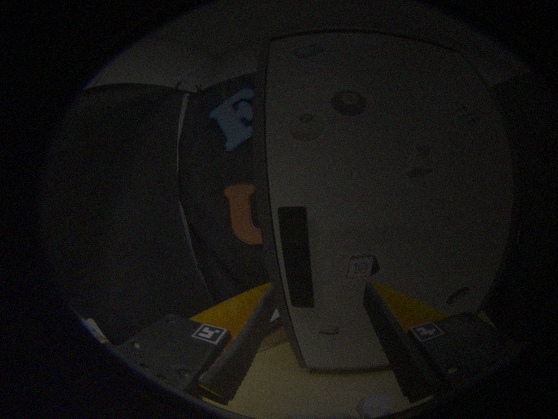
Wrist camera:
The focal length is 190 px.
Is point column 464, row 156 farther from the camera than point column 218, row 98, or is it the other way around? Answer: point column 218, row 98
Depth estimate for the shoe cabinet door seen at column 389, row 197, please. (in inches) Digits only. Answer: 7.3
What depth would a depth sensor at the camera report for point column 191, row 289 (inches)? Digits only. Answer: 38.2
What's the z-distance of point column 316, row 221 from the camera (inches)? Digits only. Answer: 8.7
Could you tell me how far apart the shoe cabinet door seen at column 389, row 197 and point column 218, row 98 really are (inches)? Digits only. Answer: 48.8
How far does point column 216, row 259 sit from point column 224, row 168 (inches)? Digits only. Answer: 22.5
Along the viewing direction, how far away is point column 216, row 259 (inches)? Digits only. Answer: 39.9
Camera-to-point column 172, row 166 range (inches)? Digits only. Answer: 38.2
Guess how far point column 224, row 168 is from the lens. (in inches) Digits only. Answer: 38.9
